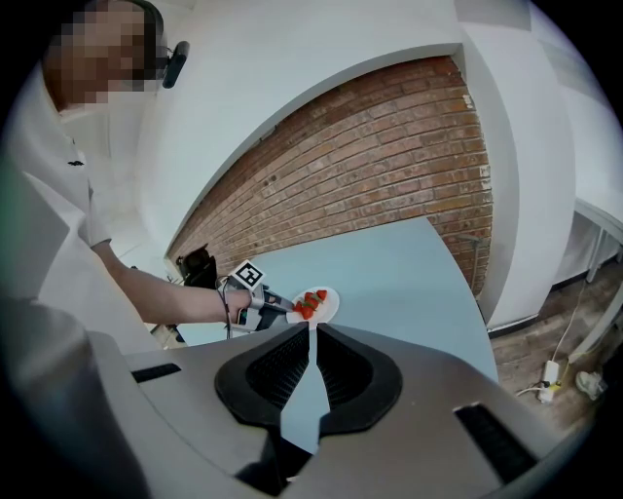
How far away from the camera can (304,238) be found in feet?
3.091

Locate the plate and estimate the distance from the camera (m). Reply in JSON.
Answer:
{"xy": [329, 304], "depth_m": 0.370}

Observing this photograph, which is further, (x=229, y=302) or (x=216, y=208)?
(x=216, y=208)

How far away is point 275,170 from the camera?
2.561ft

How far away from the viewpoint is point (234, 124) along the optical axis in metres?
0.582

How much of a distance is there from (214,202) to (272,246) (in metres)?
0.692

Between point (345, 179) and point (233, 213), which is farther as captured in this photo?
point (233, 213)

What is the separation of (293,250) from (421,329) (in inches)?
30.66

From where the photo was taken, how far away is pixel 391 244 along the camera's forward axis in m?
0.512

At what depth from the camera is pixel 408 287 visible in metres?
0.318

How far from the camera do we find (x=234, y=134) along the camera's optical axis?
61.3 cm

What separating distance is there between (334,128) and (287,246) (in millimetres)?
766

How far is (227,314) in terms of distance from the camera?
0.886 feet

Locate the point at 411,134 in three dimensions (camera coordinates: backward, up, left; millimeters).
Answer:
(-452, 479, -407)

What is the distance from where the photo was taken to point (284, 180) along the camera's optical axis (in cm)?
79.3

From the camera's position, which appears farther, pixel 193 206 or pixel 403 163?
pixel 193 206

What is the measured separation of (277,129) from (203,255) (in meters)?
1.096

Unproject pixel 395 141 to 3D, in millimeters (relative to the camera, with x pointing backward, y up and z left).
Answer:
(-493, 459, -349)
